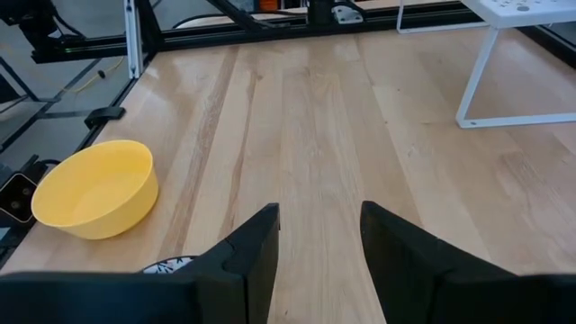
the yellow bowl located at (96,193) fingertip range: 340 mm
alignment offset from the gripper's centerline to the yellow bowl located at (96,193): left by 242 mm and down by 101 mm
